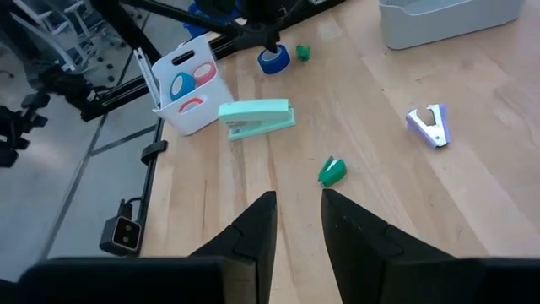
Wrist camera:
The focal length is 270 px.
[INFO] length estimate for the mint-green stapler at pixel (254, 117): 11.3 centimeters.
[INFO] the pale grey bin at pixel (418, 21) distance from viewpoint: 39.8 centimeters.
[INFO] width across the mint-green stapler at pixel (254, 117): 5.6 centimeters.
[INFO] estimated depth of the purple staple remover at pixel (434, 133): 32.3 centimeters.
